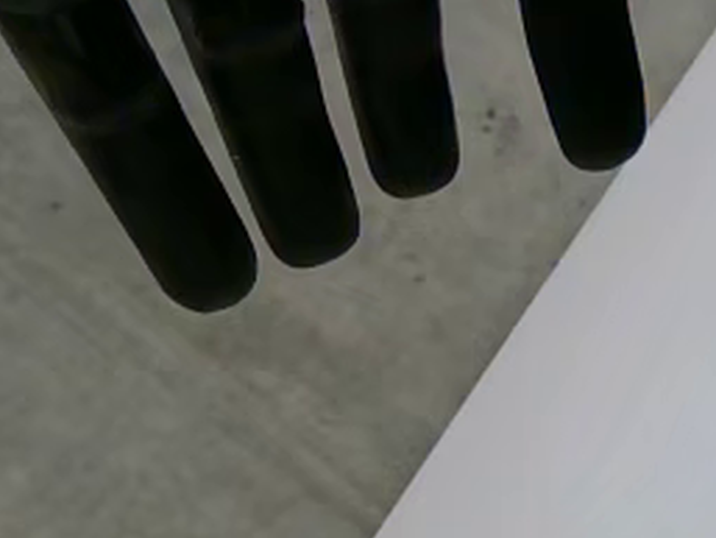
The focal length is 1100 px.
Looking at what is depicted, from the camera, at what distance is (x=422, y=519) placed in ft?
1.593

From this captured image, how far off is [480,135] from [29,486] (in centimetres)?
28.5

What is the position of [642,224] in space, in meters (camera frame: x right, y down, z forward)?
(0.138, -0.023, 0.527)

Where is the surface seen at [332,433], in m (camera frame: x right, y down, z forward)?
(-0.012, 0.079, 0.530)

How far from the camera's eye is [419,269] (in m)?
0.566

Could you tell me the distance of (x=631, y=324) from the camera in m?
0.447

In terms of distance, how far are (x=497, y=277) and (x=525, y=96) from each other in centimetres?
10.6

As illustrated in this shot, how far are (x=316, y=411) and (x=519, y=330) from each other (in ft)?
0.381

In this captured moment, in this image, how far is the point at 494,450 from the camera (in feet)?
1.562

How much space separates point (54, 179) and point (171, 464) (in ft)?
0.434

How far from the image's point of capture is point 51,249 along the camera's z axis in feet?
1.654

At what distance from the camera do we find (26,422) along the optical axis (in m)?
0.483

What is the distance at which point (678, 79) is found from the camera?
65.7 centimetres

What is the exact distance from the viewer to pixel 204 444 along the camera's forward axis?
507mm

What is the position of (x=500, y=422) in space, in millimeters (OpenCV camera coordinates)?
(64, 69, 493)

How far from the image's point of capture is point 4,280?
1.620ft
